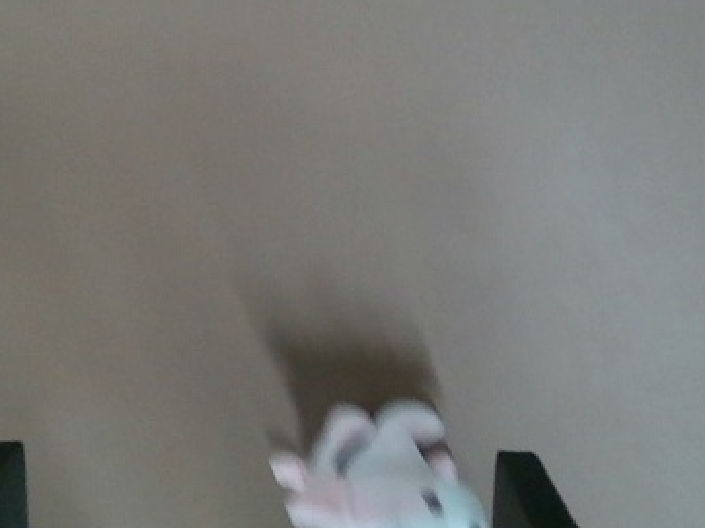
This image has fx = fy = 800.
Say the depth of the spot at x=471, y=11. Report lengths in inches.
~20.8 in
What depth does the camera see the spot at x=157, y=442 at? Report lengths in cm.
~71.9 cm
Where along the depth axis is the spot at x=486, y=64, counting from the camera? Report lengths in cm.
~54.4 cm
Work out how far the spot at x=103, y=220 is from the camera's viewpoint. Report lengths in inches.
~24.6 in
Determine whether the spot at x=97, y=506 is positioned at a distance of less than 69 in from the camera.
yep
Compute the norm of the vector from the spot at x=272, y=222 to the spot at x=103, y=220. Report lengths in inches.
~5.4 in
